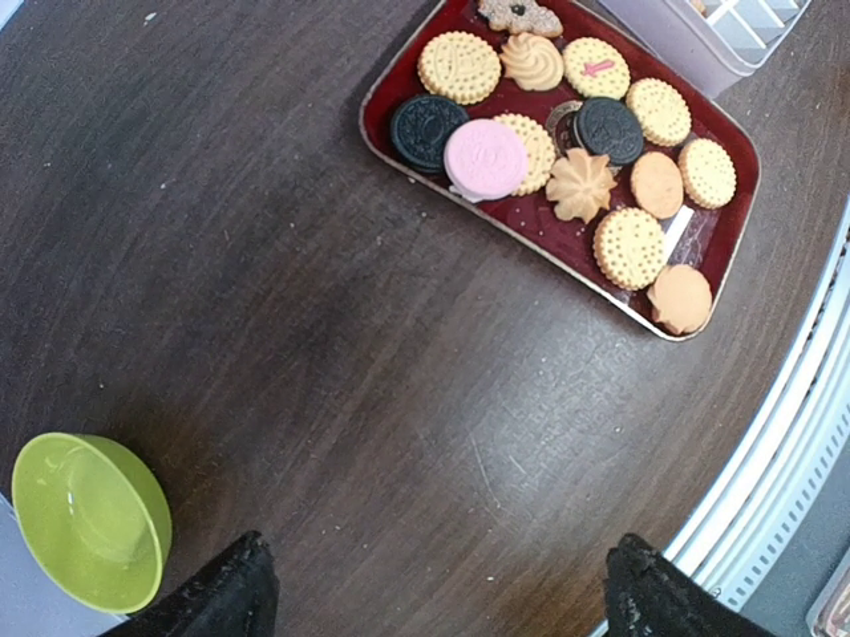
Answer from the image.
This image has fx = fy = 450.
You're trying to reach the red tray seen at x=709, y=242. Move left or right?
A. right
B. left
A
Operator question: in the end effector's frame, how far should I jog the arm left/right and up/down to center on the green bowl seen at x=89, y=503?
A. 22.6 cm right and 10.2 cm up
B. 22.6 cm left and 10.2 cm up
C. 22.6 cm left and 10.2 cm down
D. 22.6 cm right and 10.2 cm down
C
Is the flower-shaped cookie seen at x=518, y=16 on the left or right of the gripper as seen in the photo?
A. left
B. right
B
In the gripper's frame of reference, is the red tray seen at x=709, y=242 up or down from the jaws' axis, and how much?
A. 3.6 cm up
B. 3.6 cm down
A
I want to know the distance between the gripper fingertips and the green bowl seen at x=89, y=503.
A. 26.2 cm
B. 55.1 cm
A
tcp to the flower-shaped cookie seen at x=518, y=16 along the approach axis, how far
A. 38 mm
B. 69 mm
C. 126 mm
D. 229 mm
D
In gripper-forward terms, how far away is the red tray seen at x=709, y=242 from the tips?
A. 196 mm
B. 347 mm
A
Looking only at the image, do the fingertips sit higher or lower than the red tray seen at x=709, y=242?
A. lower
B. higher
A
